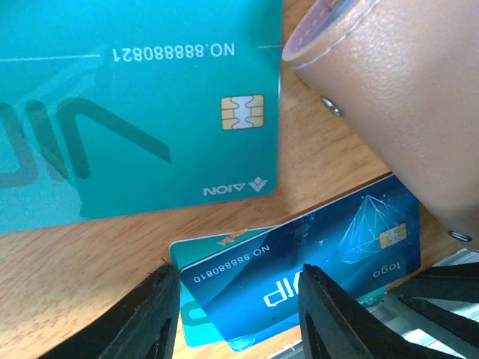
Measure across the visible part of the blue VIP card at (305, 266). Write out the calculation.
Physical size ≈ 8.7 cm
Endpoints: (204, 312), (418, 216)
Apparent size = √((418 - 204)² + (312 - 216)²) = 235 px
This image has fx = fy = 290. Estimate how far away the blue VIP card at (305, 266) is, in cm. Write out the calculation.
Depth = focal length × physical size / apparent size = 290 × 8.7 / 235 = 10.7 cm
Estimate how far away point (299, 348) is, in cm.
13.3
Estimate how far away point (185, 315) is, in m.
0.104
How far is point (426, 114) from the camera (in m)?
0.066
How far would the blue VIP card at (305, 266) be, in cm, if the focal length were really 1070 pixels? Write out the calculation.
Depth = focal length × physical size / apparent size = 1070 × 8.7 / 235 = 39.6 cm
